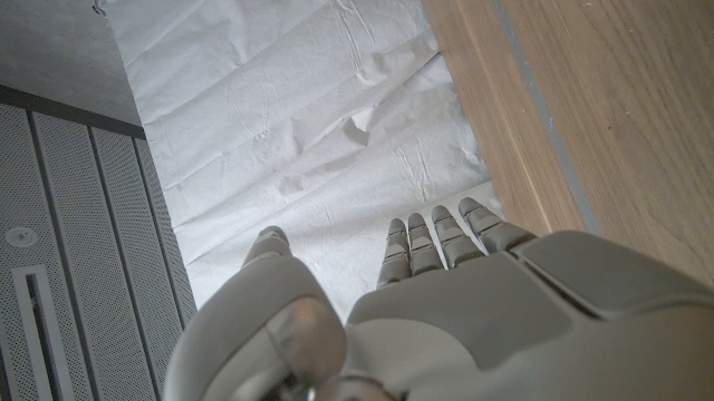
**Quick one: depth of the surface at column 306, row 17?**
Approx. 64.4 centimeters.

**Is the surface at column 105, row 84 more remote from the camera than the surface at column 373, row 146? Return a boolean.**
True

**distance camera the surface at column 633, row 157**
Approx. 19.7 centimeters.

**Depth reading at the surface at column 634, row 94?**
Approx. 17.8 centimeters.

